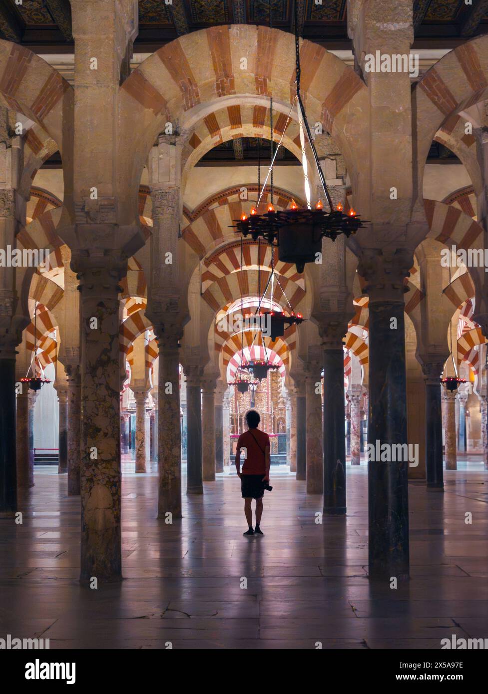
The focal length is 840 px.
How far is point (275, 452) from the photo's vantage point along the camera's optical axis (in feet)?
107

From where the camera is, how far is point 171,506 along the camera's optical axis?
817 cm

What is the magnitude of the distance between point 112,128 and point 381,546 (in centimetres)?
290

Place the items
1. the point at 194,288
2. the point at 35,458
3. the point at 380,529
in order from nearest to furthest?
the point at 380,529, the point at 194,288, the point at 35,458

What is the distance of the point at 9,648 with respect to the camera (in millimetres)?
3244

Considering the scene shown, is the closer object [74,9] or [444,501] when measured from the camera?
[74,9]

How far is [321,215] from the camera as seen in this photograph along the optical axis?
5.22m

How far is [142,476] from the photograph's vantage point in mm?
16469

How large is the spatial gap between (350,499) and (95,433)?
632 centimetres

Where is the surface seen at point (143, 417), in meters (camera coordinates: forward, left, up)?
(18.39, 2.20, -1.55)

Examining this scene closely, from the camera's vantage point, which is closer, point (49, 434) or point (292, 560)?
point (292, 560)

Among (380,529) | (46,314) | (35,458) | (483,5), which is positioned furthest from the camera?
(35,458)

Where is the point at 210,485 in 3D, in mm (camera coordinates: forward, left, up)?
(13727, 556, -2261)

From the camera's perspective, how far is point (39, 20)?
773cm

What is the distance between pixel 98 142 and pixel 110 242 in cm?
59

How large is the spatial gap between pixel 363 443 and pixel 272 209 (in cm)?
2851

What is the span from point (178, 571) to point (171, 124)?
4544 millimetres

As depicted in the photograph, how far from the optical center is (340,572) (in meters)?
5.00

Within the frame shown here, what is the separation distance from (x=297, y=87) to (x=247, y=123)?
424 cm

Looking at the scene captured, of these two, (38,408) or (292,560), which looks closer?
(292,560)

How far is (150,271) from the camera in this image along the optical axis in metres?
8.24

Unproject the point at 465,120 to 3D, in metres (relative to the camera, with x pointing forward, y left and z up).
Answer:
(8.34, -2.20, 2.26)

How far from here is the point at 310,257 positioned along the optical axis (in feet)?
17.7
